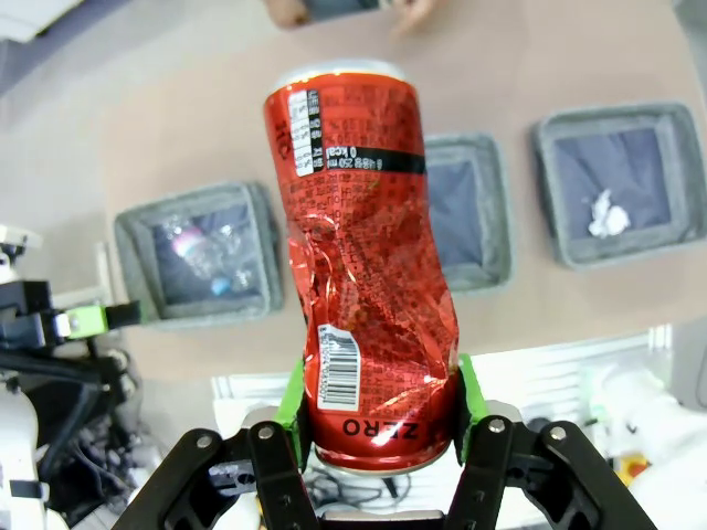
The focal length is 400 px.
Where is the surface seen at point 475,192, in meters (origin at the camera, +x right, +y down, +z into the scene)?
(0.190, -0.127, 0.592)

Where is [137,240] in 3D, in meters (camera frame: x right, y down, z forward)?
(-0.408, -0.069, 0.701)

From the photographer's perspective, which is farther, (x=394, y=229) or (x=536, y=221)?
(x=536, y=221)

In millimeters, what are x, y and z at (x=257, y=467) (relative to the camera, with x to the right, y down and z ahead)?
(-23, 47, 90)

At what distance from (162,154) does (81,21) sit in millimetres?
2130

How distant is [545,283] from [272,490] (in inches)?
23.95

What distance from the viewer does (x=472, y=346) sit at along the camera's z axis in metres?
0.63

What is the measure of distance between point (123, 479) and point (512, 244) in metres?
2.53

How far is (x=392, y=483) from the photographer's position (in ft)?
2.71

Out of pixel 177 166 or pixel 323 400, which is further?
pixel 177 166

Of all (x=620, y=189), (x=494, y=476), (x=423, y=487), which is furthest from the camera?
(x=423, y=487)

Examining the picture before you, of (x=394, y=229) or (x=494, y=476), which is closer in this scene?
(x=494, y=476)

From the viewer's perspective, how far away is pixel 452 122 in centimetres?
59.1

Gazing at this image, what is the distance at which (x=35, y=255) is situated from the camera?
6.341 ft

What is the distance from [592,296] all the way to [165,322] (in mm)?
738

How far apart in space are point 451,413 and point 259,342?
0.62 meters

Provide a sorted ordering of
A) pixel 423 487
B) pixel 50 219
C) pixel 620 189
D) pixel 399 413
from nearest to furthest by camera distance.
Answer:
pixel 399 413
pixel 620 189
pixel 423 487
pixel 50 219

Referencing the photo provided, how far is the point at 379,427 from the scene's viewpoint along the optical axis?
0.11 m

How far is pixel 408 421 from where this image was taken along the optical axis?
113 millimetres

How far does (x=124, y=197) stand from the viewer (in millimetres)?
729

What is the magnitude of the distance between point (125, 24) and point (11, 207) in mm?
1395

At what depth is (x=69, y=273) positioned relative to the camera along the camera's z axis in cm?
187.4

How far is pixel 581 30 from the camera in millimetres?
517
